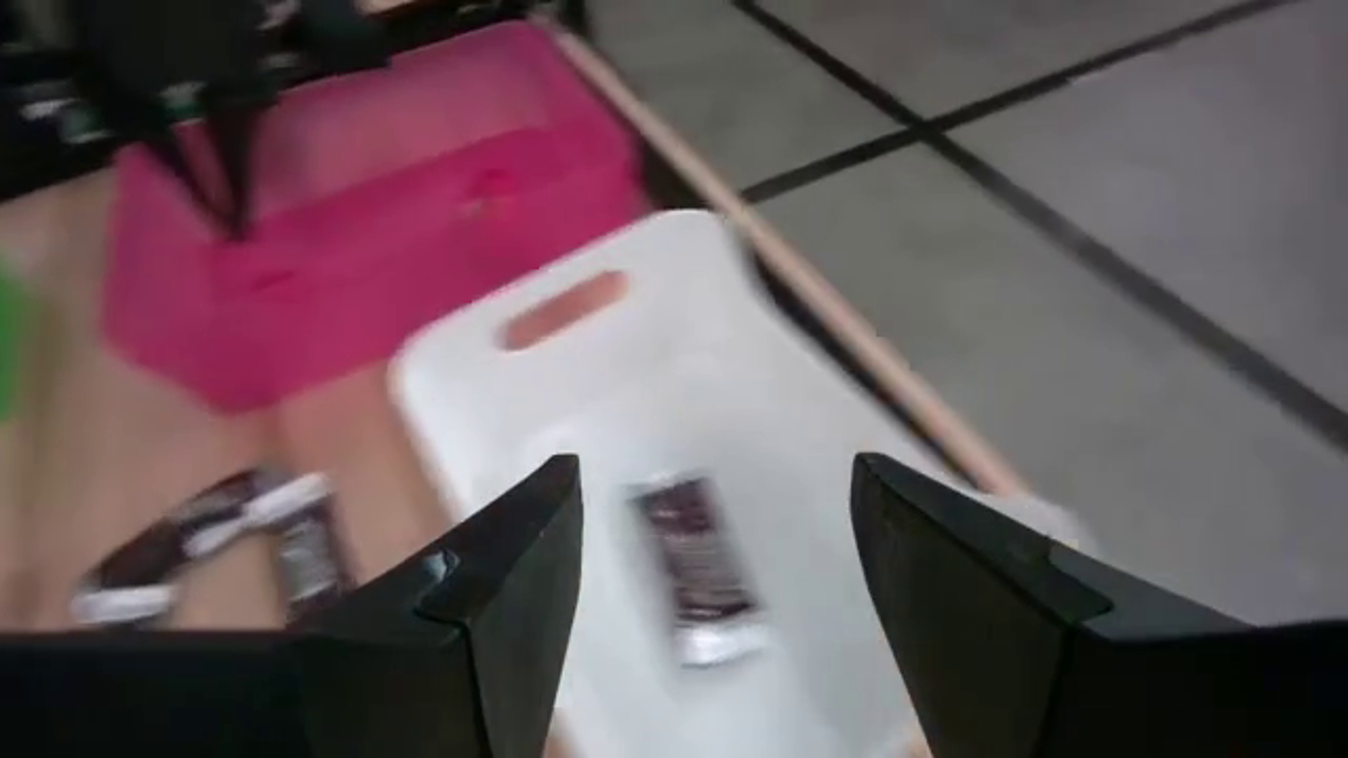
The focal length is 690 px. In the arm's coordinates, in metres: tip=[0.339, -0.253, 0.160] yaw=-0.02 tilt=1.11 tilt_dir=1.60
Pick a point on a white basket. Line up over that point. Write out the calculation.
White basket: pixel (845, 422)
Where the gripper would land: (747, 749)
Offset right in the picture ≈ 0.042 m
Offset up in the picture ≈ 0.096 m
Picture right, in the arm's axes = (cos(yaw), sin(yaw)) = (cos(-0.02), sin(-0.02)) = (1.000, -0.020)
Picture up, in the arm's axes = (-sin(yaw), cos(yaw)) = (0.020, 1.000)
Move = offset right · picture right + offset up · picture up = 0.042 · (1.000, -0.020) + 0.096 · (0.020, 1.000) = (0.044, 0.095) m
Target = tip + move = (0.339, -0.253) + (0.044, 0.095) = (0.383, -0.158) m
Length of the move = √(0.044² + 0.095²) = 0.105 m
Lined up before the move (within 0.02 m)? 0.105 ≥ 0.02, so no
